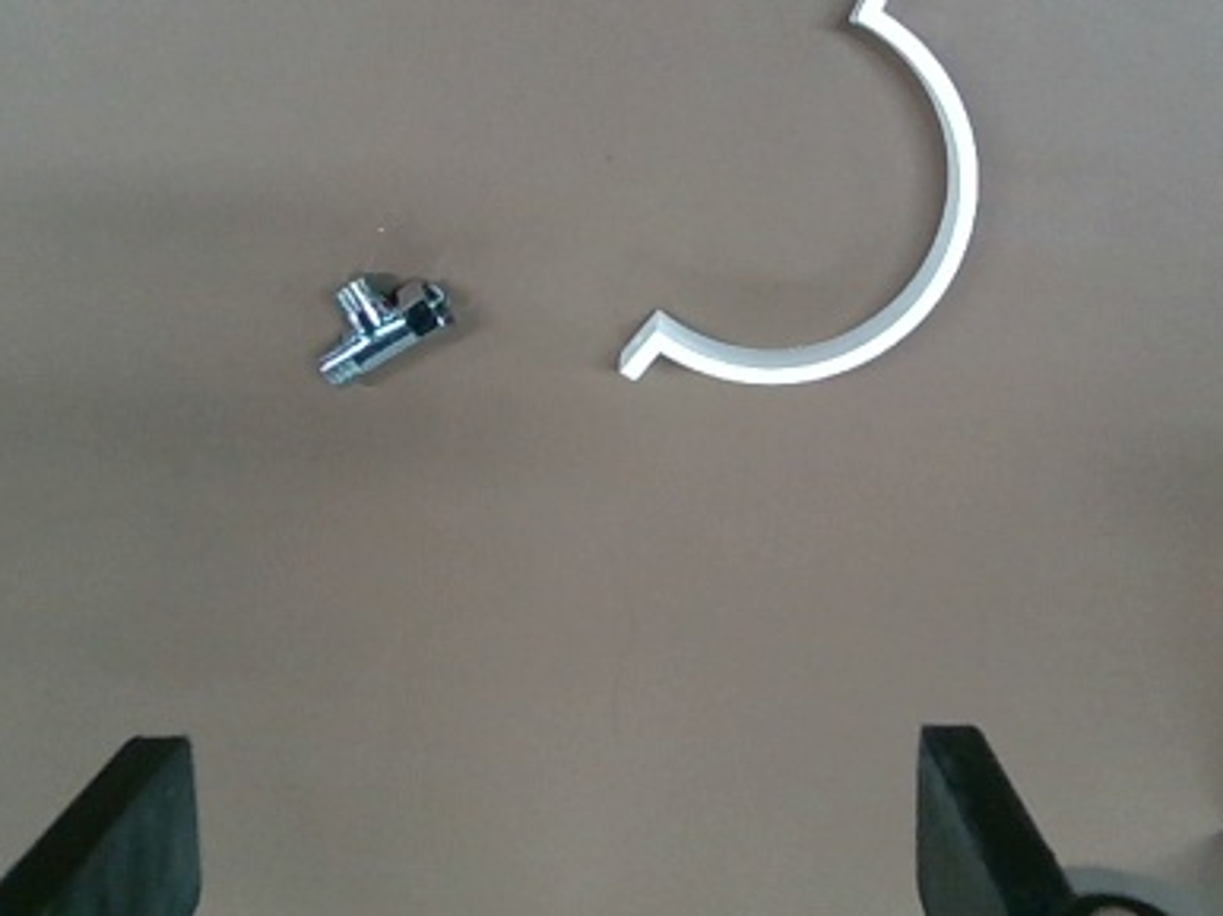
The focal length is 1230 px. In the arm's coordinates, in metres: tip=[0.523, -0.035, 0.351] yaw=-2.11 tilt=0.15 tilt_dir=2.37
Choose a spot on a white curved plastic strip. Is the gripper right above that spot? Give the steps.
White curved plastic strip: pixel (739, 362)
Spot straight below the gripper: (644, 244)
Offset right in the image ≈ 0.039 m
Offset up in the image ≈ -0.048 m
Image right, in the arm's axes = (cos(yaw), sin(yaw)) = (cos(-2.11), sin(-2.11)) = (-0.513, -0.858)
Image up, in the arm's axes = (-sin(yaw), cos(yaw)) = (0.858, -0.513)
Move = offset right · image right + offset up · image up = 0.039 · (-0.513, -0.858) + (-0.048) · (0.858, -0.513) = (-0.061, -0.009) m
Goal = tip + move = (0.523, -0.035) + (-0.061, -0.009) = (0.462, -0.044) m
Distance to move = √((-0.061)² + (-0.009)²) = 0.062 m
Lined up (within 0.02 m)? 0.062 ≥ 0.02, so no
